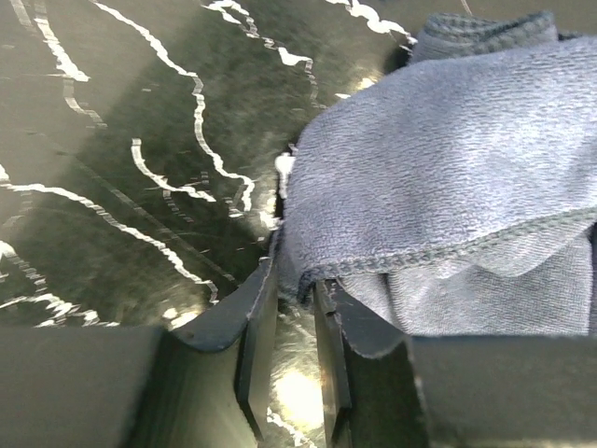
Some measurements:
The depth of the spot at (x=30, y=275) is 0.147 metres.
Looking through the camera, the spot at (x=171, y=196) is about 0.154 metres away.
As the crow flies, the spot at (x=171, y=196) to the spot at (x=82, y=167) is 0.037 metres.
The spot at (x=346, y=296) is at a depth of 0.106 metres.
